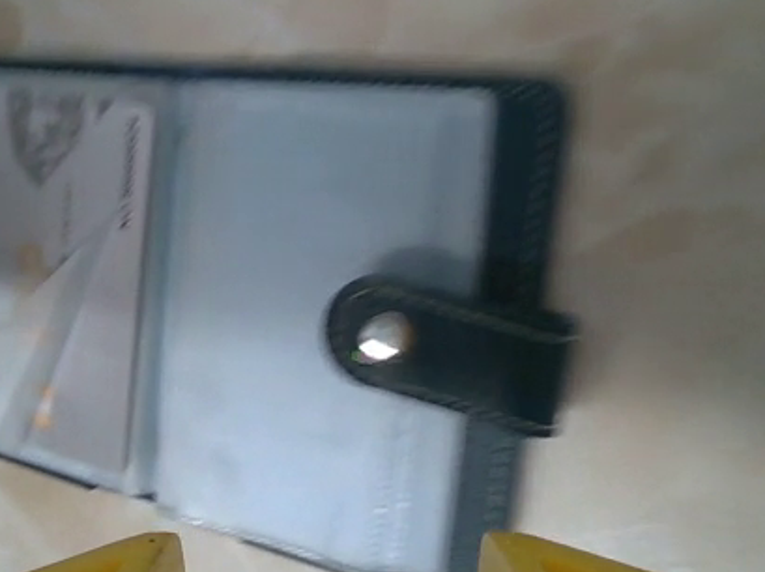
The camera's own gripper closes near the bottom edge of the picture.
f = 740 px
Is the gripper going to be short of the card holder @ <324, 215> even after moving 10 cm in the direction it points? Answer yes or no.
No.
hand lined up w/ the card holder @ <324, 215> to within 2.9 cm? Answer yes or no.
Yes.
